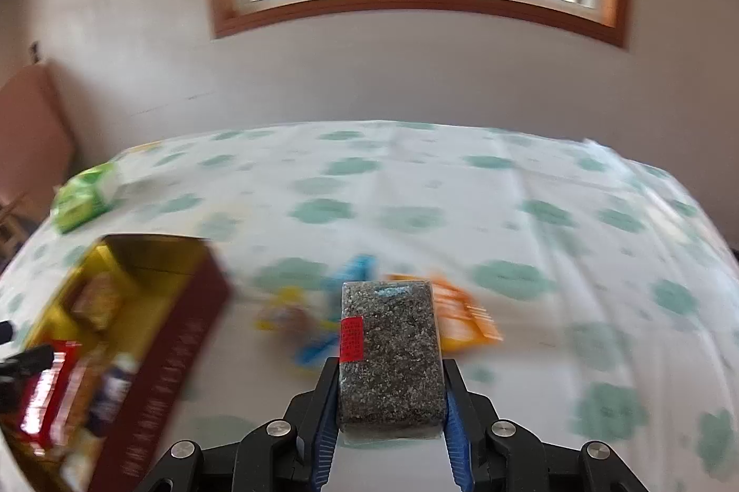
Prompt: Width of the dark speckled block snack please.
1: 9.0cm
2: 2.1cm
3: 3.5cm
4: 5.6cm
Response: 3

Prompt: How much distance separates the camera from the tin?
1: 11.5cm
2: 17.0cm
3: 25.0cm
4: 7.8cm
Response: 2

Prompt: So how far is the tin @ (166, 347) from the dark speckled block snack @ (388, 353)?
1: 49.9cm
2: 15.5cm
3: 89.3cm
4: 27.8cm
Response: 2

